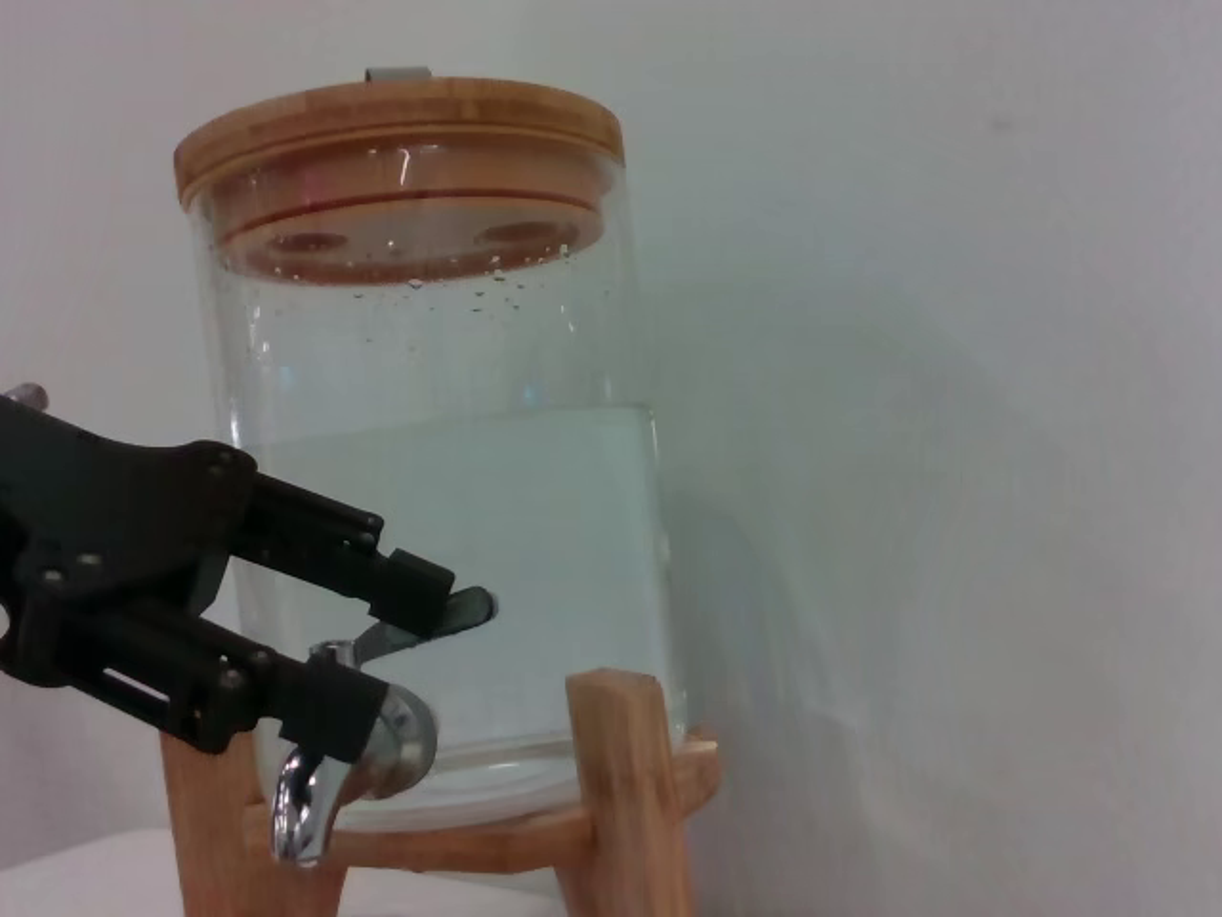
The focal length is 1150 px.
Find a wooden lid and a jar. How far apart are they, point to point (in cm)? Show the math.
Wooden lid: pixel (260, 132), depth: about 34.8 cm
Jar: pixel (430, 342), depth: about 35.7 cm
Gap in the image plane: about 7.9 cm
Depth gap = 35.7 - 34.8 = 0.9 cm
Total distance = sqrt(gap in the image plane^2 + depth gap^2) = sqrt(7.9^2 + 0.9^2) = 8.0 cm
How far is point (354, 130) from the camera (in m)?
0.342
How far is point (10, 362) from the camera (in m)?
0.868
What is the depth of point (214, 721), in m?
0.244
